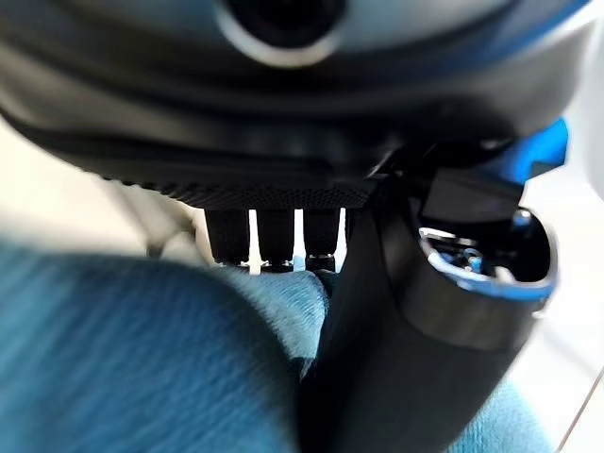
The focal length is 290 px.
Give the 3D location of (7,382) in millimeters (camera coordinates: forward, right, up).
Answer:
(44, -49, -23)

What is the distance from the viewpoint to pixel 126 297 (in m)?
0.06

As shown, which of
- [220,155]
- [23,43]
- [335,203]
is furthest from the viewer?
[335,203]

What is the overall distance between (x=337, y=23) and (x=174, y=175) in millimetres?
48

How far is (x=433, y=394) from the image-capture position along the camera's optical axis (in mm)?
62

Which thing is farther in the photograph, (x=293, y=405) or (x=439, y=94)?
(x=293, y=405)

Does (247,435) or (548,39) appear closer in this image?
(548,39)

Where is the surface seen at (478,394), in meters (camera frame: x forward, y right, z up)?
(0.062, 0.035, -0.034)

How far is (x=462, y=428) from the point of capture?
6.8 cm

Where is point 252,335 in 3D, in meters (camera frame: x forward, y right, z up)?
(0.076, -0.017, -0.026)

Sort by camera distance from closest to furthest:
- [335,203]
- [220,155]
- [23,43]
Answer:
[23,43] → [220,155] → [335,203]

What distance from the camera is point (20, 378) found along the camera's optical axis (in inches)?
1.78

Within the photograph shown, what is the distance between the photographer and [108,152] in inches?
2.37

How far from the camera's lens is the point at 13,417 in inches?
1.69

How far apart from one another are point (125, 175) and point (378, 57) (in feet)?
0.20

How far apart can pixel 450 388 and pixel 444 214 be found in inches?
1.45

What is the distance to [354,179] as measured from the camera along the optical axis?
0.229 feet

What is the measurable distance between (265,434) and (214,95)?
73 millimetres

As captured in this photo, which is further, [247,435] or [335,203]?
[335,203]

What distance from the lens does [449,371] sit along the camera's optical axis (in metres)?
0.06

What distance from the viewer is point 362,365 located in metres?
0.07

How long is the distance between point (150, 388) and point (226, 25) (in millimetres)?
64
